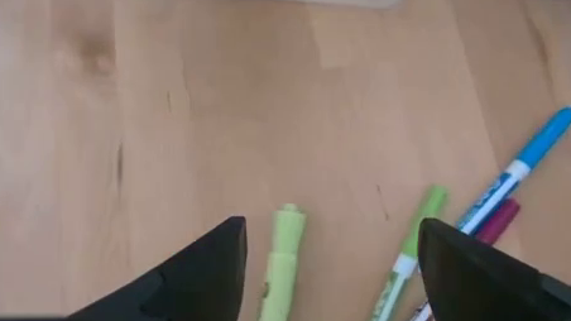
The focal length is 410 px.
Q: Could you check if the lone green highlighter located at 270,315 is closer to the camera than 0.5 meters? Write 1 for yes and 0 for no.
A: 1
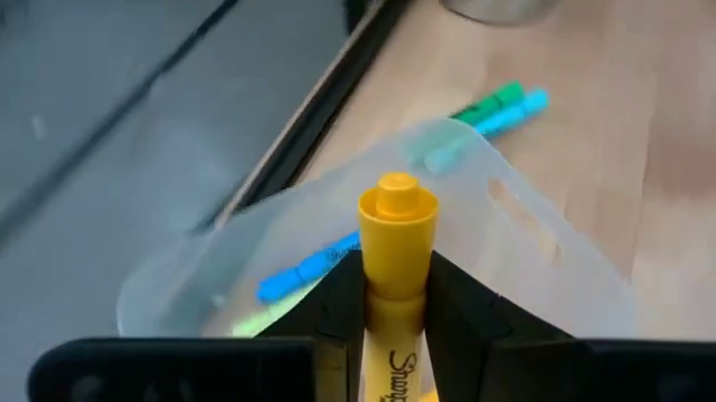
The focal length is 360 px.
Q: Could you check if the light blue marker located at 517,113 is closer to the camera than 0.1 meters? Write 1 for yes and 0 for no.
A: 0
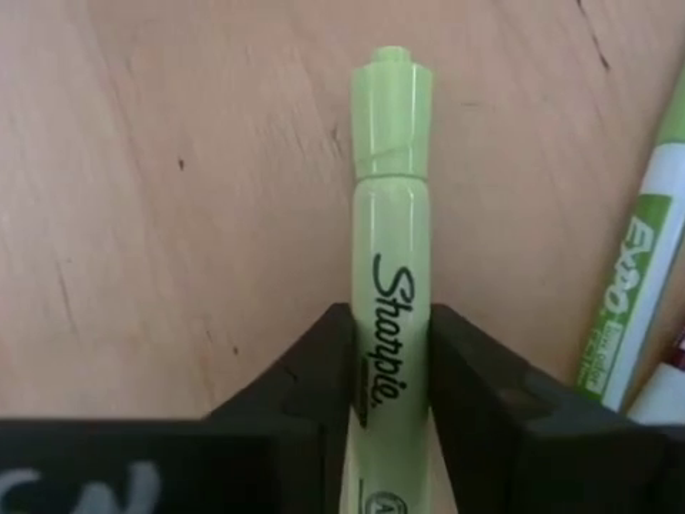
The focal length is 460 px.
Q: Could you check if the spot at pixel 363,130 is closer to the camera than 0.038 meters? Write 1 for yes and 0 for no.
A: 0
